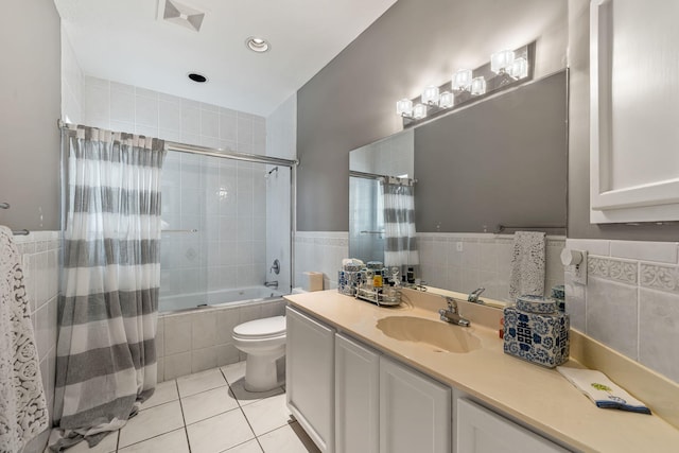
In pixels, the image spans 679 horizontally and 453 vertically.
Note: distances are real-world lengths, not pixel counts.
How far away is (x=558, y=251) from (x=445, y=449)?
794 millimetres

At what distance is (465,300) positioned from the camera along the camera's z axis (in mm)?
1330

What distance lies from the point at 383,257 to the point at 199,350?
5.91 feet

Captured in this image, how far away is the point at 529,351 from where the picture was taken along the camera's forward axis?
90 centimetres

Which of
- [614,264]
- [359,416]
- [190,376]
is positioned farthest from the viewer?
[190,376]

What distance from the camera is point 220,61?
7.69 feet

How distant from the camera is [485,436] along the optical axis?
2.37ft

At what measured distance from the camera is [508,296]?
1.18 m

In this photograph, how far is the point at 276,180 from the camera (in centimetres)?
330

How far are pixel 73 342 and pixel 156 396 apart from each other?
0.67 meters

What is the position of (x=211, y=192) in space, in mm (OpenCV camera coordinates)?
(-1492, -396, 3182)

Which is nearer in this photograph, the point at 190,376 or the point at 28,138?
the point at 28,138

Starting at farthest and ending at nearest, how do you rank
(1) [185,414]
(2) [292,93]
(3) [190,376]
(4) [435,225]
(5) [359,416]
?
(2) [292,93], (3) [190,376], (1) [185,414], (4) [435,225], (5) [359,416]

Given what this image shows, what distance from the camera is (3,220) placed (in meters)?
1.12

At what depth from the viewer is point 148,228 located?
211 centimetres

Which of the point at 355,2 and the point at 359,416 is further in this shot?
the point at 355,2

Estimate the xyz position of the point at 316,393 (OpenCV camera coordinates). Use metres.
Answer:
(-0.12, 0.87, 1.42)

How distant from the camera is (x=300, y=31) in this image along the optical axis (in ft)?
6.57

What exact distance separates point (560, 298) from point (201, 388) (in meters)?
2.38

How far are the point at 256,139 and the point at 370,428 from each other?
3.34 meters

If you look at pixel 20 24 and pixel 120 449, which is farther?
pixel 120 449

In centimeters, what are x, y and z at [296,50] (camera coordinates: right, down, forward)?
(-35, -143, 221)

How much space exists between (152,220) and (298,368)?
161 cm
